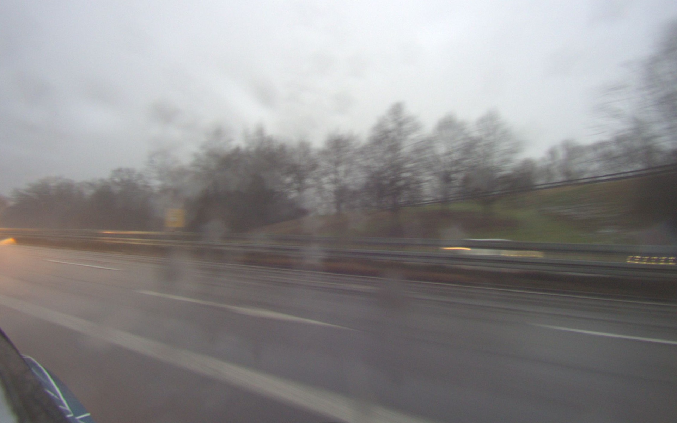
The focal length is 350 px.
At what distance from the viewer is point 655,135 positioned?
91.6 ft

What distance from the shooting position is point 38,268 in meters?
12.3

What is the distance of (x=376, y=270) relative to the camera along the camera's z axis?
450 inches

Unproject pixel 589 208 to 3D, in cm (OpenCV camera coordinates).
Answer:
(2543, -20, 3489)

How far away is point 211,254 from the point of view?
55.7 feet

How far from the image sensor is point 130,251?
1935cm

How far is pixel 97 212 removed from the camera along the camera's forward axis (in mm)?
71809

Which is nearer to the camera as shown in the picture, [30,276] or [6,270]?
[30,276]

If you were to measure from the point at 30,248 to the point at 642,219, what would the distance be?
43823 mm

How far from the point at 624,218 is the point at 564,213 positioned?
7.25 meters

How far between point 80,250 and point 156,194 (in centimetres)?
2472

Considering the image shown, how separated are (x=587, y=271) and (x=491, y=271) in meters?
2.29

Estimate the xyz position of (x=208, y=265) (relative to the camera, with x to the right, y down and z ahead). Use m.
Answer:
(-5.24, 2.25, 14.78)

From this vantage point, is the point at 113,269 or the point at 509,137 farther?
the point at 509,137

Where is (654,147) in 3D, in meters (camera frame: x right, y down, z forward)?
(25.28, -4.81, 27.64)

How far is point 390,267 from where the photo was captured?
12.0 meters

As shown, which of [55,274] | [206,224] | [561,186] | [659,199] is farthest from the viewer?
[206,224]

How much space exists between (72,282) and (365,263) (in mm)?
8959

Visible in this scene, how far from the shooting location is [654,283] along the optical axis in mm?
8294

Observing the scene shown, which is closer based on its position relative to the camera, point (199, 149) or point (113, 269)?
point (113, 269)

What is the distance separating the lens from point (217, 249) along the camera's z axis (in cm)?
1606

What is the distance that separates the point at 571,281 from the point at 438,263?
3389mm

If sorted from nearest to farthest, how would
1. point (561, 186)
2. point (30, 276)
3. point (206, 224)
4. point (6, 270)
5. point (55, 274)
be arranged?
point (30, 276), point (55, 274), point (6, 270), point (561, 186), point (206, 224)
